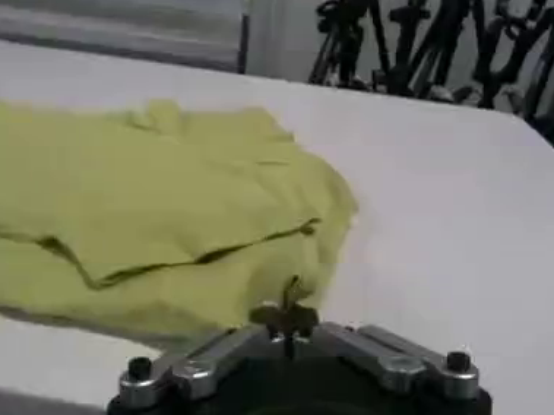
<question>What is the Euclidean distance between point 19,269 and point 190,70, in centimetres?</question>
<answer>49.6 cm.</answer>
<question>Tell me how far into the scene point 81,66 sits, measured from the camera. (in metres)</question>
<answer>0.678 m.</answer>
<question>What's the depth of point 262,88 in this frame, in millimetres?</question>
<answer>687 mm.</answer>
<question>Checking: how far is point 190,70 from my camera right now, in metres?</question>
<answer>0.719 m.</answer>
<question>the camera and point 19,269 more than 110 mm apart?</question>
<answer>Yep.</answer>
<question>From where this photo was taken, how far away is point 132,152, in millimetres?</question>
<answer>415 mm.</answer>
